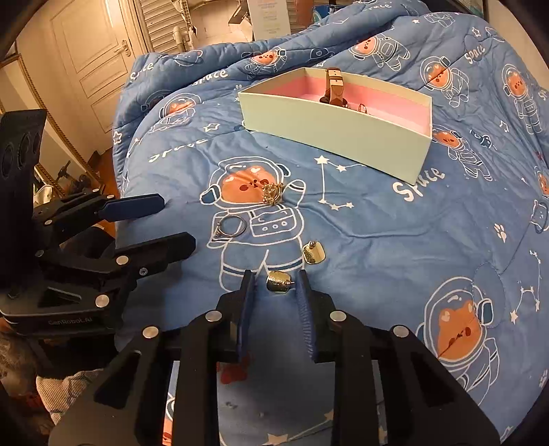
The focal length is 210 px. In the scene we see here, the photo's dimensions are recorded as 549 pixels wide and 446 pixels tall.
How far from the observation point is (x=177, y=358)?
0.202ft

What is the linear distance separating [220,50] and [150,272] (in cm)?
41.7

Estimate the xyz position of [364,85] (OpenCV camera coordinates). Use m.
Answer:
(0.128, -0.191, 0.233)

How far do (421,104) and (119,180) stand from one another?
21.67 inches

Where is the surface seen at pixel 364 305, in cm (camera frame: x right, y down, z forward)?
(5.1, 4.8, 10.5)

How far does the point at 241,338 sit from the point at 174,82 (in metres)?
0.43

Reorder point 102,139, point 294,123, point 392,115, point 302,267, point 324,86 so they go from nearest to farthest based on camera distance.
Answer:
point 302,267
point 294,123
point 392,115
point 324,86
point 102,139

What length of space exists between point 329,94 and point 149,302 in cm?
32.8

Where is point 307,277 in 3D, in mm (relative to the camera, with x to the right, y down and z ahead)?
(18, 30, 109)

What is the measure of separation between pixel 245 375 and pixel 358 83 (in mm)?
340

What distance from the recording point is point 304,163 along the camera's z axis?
0.595 ft

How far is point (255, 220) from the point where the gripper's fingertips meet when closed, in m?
0.04

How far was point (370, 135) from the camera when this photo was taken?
0.15 m

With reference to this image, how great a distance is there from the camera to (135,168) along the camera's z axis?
0.21 meters

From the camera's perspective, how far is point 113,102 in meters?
1.39

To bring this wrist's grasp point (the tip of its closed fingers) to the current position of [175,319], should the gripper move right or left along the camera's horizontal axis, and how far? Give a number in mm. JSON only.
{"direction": "left", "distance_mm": 60}

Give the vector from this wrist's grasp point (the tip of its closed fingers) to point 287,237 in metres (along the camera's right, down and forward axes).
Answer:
(0.007, -0.026, 0.008)

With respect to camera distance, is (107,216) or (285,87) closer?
(107,216)

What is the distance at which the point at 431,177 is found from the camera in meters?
0.16

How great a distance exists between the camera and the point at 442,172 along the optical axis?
0.16 metres

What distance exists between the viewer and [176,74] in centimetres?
29.6

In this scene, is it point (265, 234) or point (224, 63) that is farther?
point (224, 63)

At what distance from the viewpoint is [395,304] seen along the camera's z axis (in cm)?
10.2

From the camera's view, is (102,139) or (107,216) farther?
(102,139)

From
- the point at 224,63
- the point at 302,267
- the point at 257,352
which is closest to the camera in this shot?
the point at 257,352

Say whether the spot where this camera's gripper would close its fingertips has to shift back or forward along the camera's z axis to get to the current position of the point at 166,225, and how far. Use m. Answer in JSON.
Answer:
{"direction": "forward", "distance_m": 0.022}

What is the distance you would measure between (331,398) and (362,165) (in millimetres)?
178
